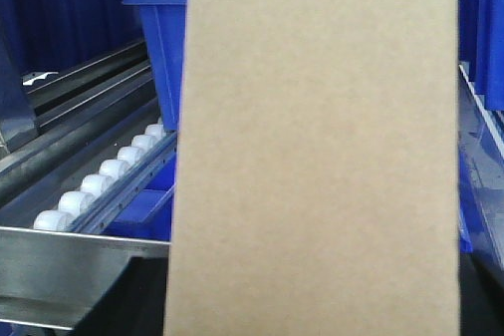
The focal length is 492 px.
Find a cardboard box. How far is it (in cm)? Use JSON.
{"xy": [314, 160], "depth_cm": 8.5}
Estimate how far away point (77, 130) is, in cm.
59.6
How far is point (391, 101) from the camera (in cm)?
8.5
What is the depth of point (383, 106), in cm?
8.5
